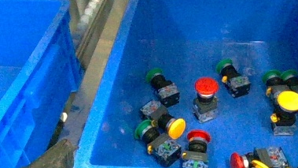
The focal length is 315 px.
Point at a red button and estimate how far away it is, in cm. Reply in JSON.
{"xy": [205, 86], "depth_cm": 51.8}
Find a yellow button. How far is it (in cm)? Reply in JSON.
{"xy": [289, 101], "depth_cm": 50.7}
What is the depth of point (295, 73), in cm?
60.1
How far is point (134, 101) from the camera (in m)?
0.525
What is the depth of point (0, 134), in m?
0.345
